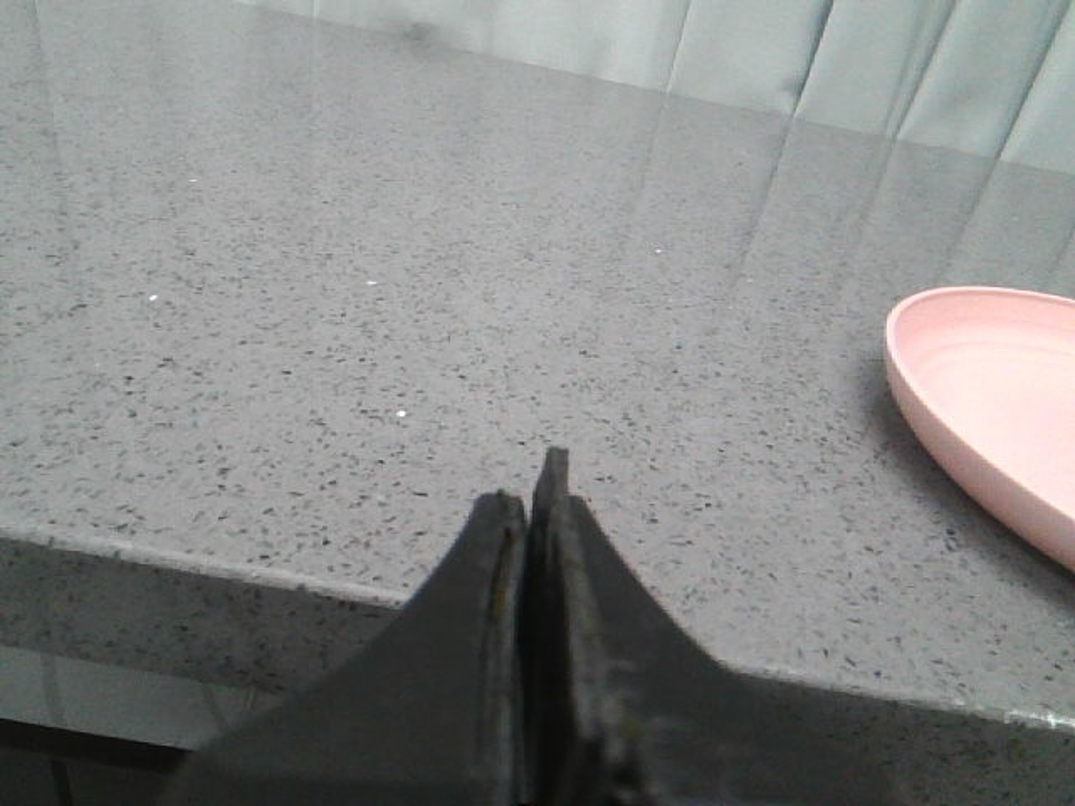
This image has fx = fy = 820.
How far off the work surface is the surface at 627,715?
roughly 8.9 cm

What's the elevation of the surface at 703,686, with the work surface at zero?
roughly 8.6 cm

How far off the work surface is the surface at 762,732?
roughly 9.0 cm

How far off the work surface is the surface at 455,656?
roughly 8.3 cm

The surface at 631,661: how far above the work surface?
roughly 8.5 cm

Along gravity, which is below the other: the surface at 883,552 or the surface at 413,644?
the surface at 883,552

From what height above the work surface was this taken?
roughly 14.2 cm

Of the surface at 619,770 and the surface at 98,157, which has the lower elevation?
the surface at 98,157

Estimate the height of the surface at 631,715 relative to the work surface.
roughly 8.9 cm

